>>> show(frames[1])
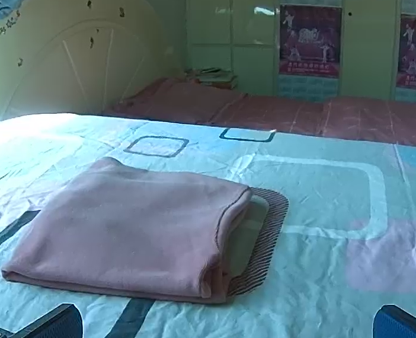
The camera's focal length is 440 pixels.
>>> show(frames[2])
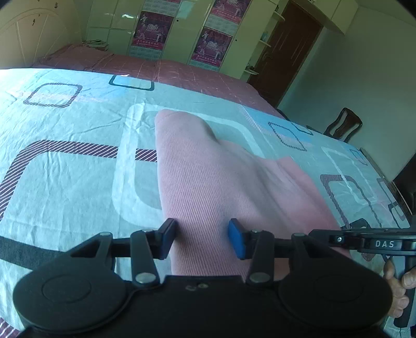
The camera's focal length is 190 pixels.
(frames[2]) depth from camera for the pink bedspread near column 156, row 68 1322 mm
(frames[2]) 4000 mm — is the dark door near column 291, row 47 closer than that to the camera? yes
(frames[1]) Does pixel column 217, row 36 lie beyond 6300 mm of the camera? no
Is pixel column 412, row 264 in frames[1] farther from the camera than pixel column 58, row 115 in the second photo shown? yes
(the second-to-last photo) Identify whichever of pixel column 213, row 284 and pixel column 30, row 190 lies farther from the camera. pixel column 30, row 190
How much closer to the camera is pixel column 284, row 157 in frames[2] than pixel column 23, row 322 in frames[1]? 54 mm
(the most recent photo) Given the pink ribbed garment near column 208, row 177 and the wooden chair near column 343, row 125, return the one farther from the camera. the wooden chair
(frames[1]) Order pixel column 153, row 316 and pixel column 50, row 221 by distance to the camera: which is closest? pixel column 153, row 316
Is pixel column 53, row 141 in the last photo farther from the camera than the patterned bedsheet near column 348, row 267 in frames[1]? no
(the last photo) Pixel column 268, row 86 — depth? 2937 mm
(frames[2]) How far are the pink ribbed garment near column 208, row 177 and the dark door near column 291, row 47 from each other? 3392 mm
